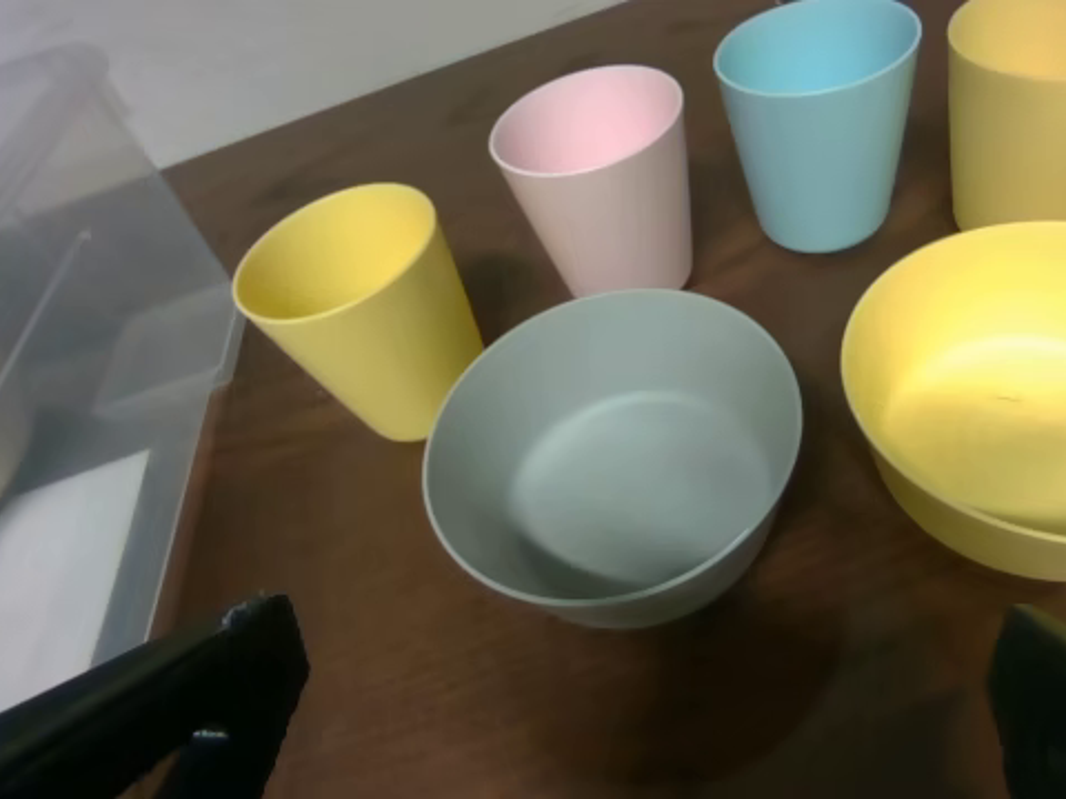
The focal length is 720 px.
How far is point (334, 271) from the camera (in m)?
0.290
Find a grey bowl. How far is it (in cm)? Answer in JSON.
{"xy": [614, 442], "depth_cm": 27.4}
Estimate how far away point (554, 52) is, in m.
0.518
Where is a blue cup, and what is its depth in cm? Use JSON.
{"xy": [816, 56], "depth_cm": 30.1}
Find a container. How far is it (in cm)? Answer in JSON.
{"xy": [87, 329], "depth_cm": 27.5}
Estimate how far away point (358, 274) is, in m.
0.296
